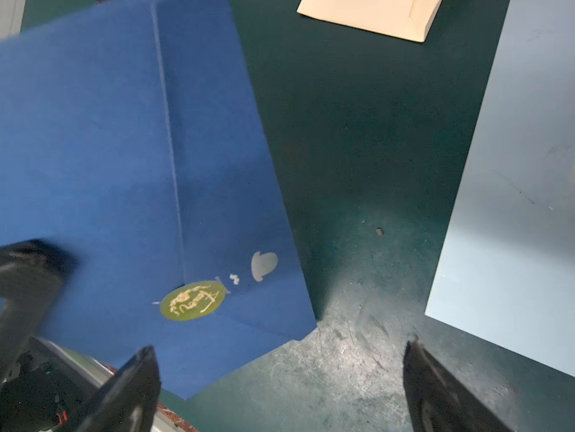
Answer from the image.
Q: From where this photo was taken, how far away is the gold seal sticker?
A: About 15.1 cm
Q: From where this photo was taken, how far away is the envelope?
A: About 8.4 cm
Q: To get my fingers lined up with the gold seal sticker, which way and how far do I move sideways?
A: Left by 4.4 cm
Q: Would a move to the left bring the gripper in line with the envelope?
A: Yes
